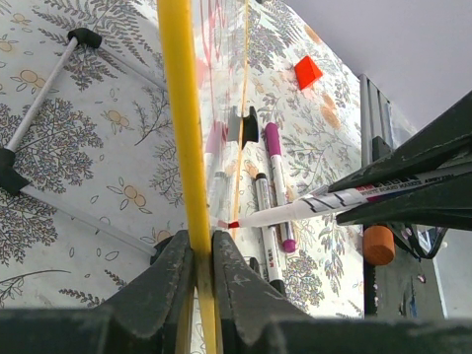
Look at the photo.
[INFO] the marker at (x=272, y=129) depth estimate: 16 inches
